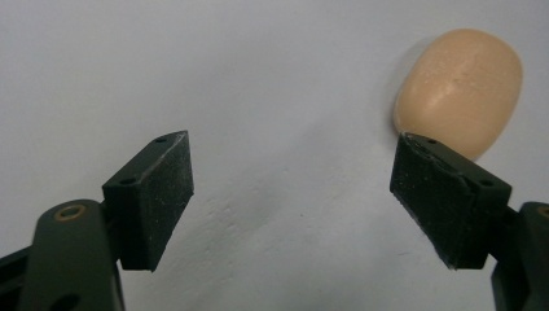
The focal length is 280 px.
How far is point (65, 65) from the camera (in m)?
0.175
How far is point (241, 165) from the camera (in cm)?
15.8
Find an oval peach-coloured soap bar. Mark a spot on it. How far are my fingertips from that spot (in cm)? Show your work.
Where the fingertips would meet: at (287, 143), depth ≈ 10.8 cm
Oval peach-coloured soap bar: at (459, 97), depth ≈ 14.9 cm
Ahead = object depth - fingertip depth = 14.9 - 10.8 = 4.1 cm
Right of the fingertips ≈ 9.4 cm
Down from the fingertips ≈ -2.6 cm
Distance = √(ahead² + right² + down²) = √(4.1² + 9.4² + (-2.6)²) = 10.6 cm
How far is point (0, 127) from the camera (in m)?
0.158
